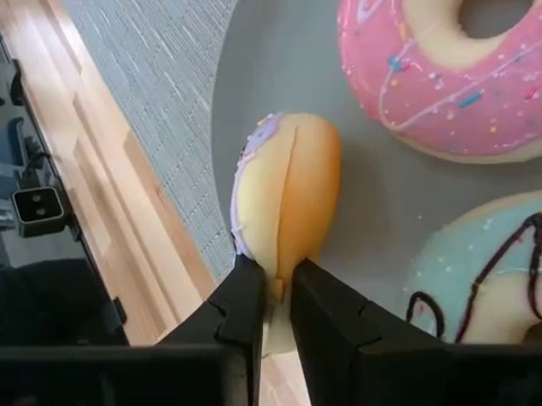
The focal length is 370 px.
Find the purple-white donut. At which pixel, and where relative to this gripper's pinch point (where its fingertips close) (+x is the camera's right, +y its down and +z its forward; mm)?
(286, 197), offset (3, -21, -9)

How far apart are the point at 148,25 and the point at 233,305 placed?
0.235 m

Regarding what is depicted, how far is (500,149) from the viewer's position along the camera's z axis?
3.78 inches

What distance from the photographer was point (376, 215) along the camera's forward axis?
0.151 metres

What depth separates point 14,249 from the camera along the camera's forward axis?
9.751 feet

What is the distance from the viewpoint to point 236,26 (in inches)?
7.05

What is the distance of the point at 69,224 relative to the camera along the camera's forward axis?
38.7cm

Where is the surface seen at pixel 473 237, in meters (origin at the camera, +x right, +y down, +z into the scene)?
(0.055, 0.009, 0.105)

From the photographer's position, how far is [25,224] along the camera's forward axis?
0.353m

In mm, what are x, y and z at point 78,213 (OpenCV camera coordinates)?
(-212, 12, 383)

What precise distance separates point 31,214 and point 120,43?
0.211 meters

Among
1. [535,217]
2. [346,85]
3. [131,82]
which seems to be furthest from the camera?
[131,82]

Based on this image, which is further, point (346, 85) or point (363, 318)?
point (346, 85)

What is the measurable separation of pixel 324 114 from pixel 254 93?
4.2 cm

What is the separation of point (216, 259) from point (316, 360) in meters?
0.159

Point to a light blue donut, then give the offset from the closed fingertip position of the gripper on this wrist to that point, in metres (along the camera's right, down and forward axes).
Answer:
[509,266], offset (0.059, -0.003, -0.013)

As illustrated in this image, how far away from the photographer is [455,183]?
130 millimetres

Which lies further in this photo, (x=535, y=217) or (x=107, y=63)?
(x=107, y=63)

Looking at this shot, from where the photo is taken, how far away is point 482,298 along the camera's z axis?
0.329ft
